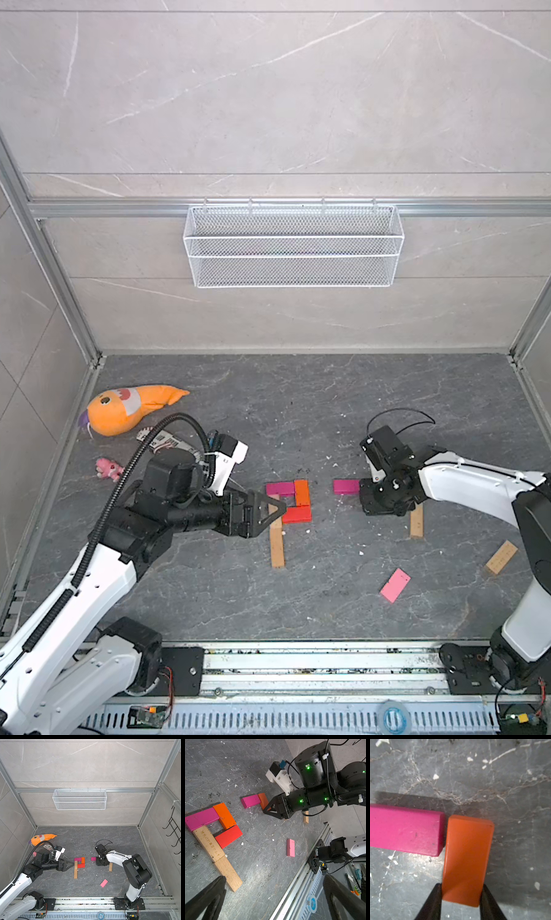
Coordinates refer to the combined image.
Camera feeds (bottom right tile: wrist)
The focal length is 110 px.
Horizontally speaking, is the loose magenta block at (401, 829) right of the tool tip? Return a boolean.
False
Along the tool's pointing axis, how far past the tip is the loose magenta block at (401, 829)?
0.7 centimeters.
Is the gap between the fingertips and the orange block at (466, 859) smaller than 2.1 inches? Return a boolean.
True
